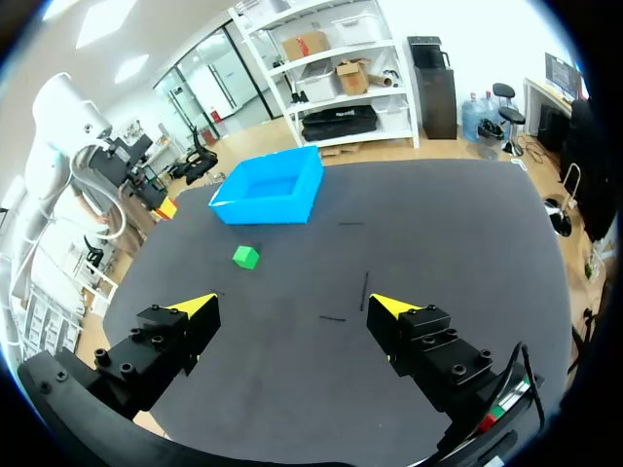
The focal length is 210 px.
Prompt: Checking: how far is the green cube from my camera right now, in m?
Response: 0.352 meters.

Prompt: Do you know how wide the green cube is, in m?
Response: 0.045 meters.

Prompt: Let me know the depth of the blue box. Answer in m.
Response: 0.511 meters.

